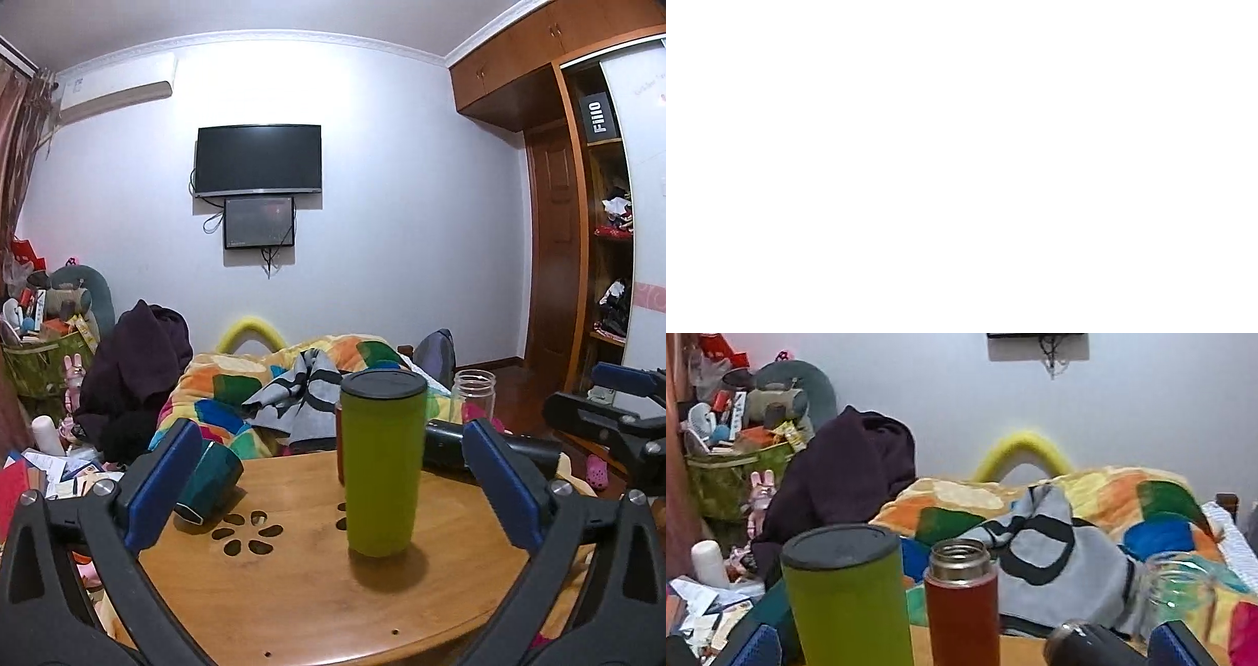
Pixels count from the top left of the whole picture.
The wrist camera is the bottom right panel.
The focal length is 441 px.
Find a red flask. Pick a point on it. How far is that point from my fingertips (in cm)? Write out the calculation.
Where the fingertips would meet: pixel (964, 624), depth ≈ 12.9 cm
Red flask: pixel (963, 614), depth ≈ 34.5 cm
Forward = object depth − fingertip depth = 34.5 − 12.9 = 21.6 cm
Right of the fingertips ≈ 0.1 cm
Down from the fingertips ≈ 5.2 cm
Distance = √(forward² + right² + down²) = √(21.6² + 0.1² + 5.2²) = 22.2 cm
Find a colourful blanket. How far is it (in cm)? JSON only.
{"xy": [1115, 494], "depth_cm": 100.7}
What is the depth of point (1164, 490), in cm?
95.2
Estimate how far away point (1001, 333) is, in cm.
170.4
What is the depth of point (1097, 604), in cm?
56.5
